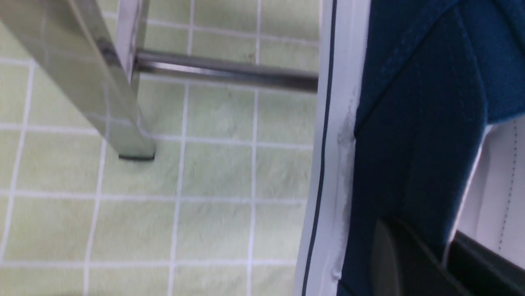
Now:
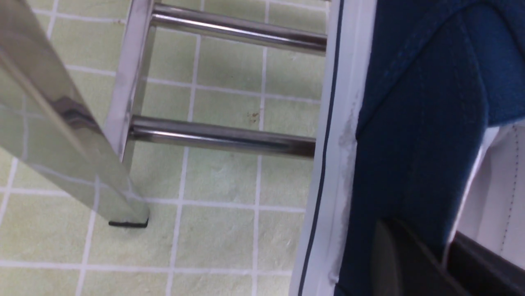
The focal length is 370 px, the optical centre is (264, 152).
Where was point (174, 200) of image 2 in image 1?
[178, 136]
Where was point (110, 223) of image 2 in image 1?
[119, 157]
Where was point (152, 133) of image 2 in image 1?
[155, 66]
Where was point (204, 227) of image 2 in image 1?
[206, 161]
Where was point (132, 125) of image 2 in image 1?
[136, 56]
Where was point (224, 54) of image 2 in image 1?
out of view
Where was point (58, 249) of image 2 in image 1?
[74, 180]
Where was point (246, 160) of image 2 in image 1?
[243, 100]
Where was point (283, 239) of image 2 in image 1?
[279, 171]
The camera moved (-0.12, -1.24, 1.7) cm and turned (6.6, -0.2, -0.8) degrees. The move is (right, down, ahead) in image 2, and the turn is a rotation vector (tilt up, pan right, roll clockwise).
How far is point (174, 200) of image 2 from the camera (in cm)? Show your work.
Same point in image 1: (178, 136)
Lens distortion: small
With the camera's turn undone = (178, 136) rotated by (-6.6, 0.2, 0.8) degrees = (179, 177)
Parallax in y = 177 - 200 = -23 px
Pixels from centre = 177 - 152 = 25 px
Depth = (focal length * move down - pixels from centre * move ahead) / parallax = (370 * (-1.24) - 25 * 1.7) / (-23) = (-458.8 - 42.5) / (-23) = -501.3 / (-23) = 21.8 cm
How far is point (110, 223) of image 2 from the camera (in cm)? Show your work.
Same point in image 1: (119, 157)
Lens distortion: small
With the camera's turn undone = (119, 157) rotated by (-6.6, 0.2, 0.8) degrees = (119, 198)
Parallax in y = 198 - 223 = -25 px
Pixels from centre = 198 - 152 = 46 px
Depth = (focal length * move down - pixels from centre * move ahead) / parallax = (370 * (-1.24) - 46 * 1.7) / (-25) = (-458.8 - 78.2) / (-25) = -537 / (-25) = 21.5 cm
